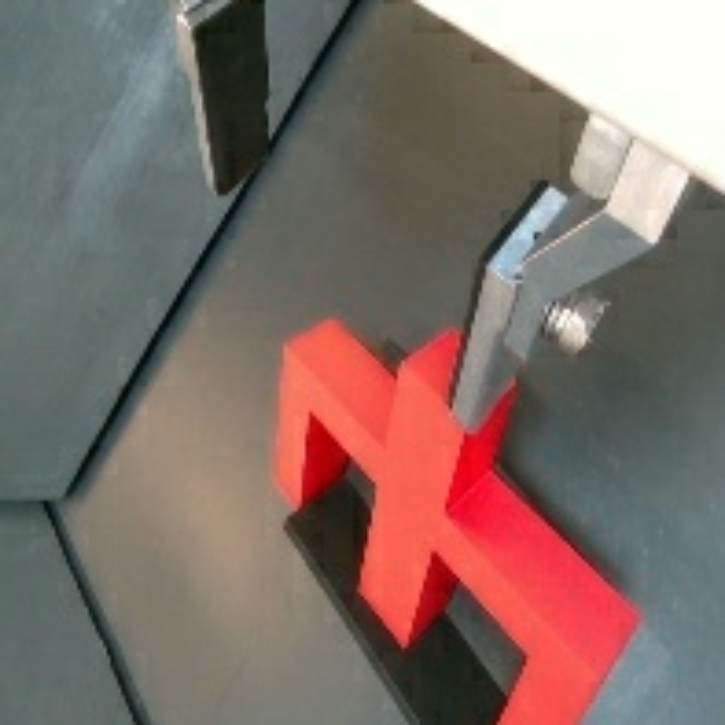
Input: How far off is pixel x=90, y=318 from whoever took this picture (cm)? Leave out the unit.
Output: 35.4
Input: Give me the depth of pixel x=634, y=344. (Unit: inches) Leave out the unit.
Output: 10.4
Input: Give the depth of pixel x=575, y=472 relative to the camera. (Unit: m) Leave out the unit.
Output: 0.266
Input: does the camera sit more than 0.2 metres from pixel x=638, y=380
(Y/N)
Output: Y
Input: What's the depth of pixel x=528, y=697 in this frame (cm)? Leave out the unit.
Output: 20.4
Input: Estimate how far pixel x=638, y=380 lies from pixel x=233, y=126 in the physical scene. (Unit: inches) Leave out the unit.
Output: 7.7
